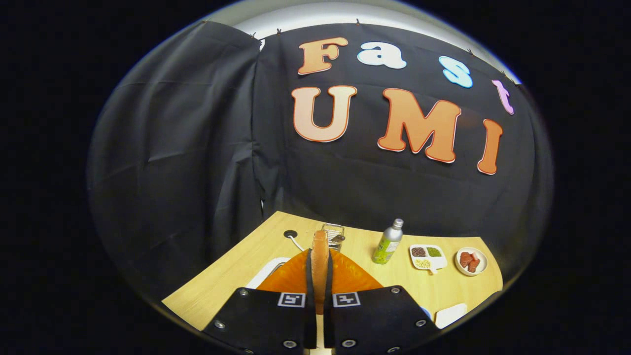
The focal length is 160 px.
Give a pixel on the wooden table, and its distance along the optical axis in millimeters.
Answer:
(231, 276), 337 millimeters

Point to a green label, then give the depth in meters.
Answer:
(388, 242), 0.407 meters

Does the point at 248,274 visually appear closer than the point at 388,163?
Yes

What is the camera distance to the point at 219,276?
32.0 centimetres

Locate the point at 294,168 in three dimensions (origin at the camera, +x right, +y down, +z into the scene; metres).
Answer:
(-0.136, -0.093, 0.851)

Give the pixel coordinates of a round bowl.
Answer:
(471, 261)

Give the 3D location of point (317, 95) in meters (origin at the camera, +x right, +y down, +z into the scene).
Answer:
(-0.011, -0.473, 0.651)

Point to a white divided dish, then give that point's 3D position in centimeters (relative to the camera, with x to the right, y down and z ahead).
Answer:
(428, 257), at (40.1, 31.1, 43.5)

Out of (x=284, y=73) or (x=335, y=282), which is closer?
(x=335, y=282)

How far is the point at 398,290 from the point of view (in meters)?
0.06

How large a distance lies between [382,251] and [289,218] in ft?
1.39

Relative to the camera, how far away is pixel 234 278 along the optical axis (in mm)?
330

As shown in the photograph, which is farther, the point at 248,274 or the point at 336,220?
the point at 336,220

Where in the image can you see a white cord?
(300, 247)

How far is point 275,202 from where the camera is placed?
97.6 centimetres

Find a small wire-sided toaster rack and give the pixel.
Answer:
[333,232]

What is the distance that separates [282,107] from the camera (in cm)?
74.9

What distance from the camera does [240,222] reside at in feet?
2.67

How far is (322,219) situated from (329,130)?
1.755 feet

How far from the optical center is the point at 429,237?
0.58 metres

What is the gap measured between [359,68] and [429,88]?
326mm

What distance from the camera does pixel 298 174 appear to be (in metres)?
0.85

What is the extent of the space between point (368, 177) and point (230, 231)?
766 mm
